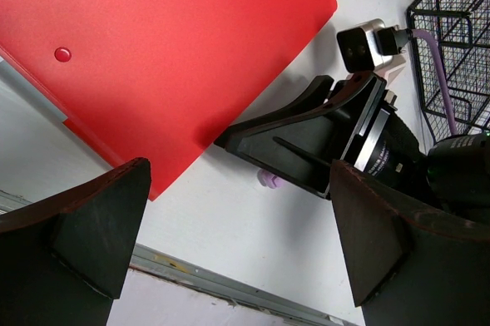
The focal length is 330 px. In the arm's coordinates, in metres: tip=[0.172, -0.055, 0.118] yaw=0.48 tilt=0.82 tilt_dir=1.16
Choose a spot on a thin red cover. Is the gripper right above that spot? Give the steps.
Thin red cover: pixel (179, 20)
Where the gripper would land: (149, 110)
Offset right in the picture ≈ 0.029 m
Offset up in the picture ≈ 0.056 m
Picture right, in the arm's axes = (cos(yaw), sin(yaw)) = (cos(0.48), sin(0.48)) = (0.887, 0.462)
Picture up, in the arm's axes = (-sin(yaw), cos(yaw)) = (-0.462, 0.887)
Move = offset right * picture right + offset up * picture up = 0.029 * (0.887, 0.462) + 0.056 * (-0.462, 0.887) = (0.000, 0.063) m
Goal = tip + move = (0.172, -0.055) + (0.000, 0.063) = (0.172, 0.008) m
Length of the move = sqrt(0.000^2 + 0.063^2) = 0.063 m
Lined up (within 0.02 m)? 0.063 >= 0.02, so no
